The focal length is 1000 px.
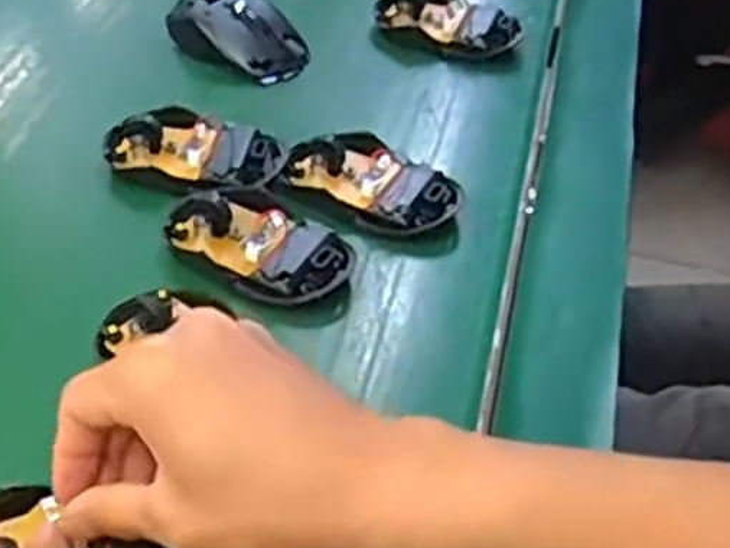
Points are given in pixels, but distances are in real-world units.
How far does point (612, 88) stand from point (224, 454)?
426 mm

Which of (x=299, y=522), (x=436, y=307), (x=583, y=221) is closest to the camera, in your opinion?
(x=299, y=522)

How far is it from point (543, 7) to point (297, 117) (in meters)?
0.217

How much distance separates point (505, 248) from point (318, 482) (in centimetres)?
25.2

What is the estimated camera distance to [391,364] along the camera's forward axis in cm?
45.9

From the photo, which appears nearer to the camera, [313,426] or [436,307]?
[313,426]

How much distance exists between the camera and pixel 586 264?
0.511 metres

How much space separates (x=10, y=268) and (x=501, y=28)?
0.339 metres

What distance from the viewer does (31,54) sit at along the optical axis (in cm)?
63.1

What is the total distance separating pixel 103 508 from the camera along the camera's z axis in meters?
0.335

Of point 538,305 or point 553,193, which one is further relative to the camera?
point 553,193

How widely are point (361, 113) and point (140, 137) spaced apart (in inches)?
5.63

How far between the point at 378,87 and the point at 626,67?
0.159 metres

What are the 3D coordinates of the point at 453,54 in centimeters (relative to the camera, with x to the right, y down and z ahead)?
(5.6, -13.8, 65.5)

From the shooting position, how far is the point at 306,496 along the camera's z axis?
0.983ft

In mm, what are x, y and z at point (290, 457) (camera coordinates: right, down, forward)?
(-23, 56, 301)

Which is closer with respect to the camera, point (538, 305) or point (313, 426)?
point (313, 426)

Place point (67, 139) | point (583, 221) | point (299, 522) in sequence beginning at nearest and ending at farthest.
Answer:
point (299, 522) → point (583, 221) → point (67, 139)

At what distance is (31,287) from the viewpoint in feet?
1.936

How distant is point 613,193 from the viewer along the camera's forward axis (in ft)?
1.813

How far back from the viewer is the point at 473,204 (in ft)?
1.813

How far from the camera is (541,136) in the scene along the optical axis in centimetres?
60.4

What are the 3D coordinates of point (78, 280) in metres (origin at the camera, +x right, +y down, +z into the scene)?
(-0.173, 0.004, 0.601)
